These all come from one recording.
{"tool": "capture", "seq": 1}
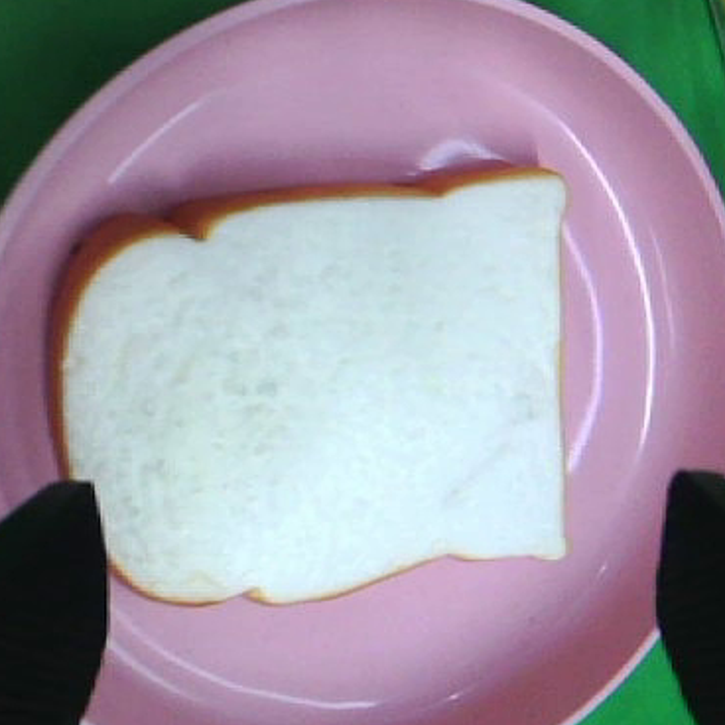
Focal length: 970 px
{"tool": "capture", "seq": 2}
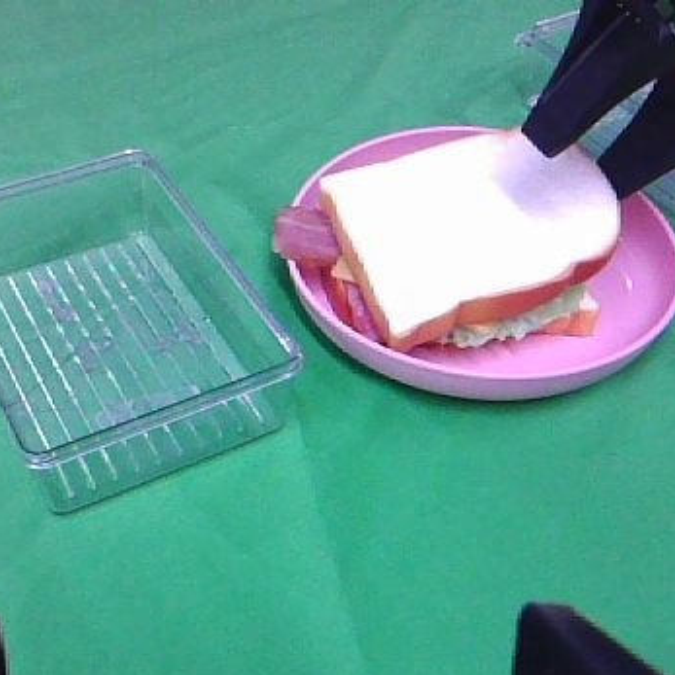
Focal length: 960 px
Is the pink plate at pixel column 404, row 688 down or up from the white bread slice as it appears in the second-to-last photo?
down
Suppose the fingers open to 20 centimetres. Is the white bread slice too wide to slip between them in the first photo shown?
No.
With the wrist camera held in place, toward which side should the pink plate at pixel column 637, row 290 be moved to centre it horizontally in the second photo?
left
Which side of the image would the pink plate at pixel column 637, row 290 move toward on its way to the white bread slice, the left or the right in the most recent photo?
left
